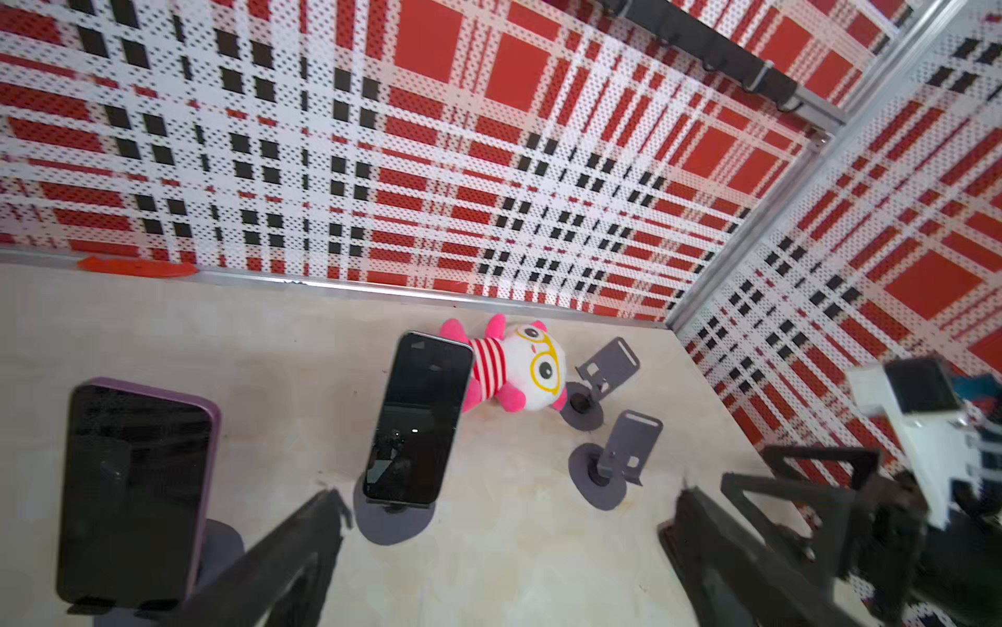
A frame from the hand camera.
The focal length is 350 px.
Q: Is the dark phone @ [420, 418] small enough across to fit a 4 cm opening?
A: Nope.
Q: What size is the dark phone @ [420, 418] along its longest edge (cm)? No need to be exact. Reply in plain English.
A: Around 15 cm long.
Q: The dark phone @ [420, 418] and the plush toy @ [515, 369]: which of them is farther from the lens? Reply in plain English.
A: The plush toy, I'd say.
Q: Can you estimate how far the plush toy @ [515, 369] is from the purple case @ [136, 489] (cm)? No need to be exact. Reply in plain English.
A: About 35 cm apart.
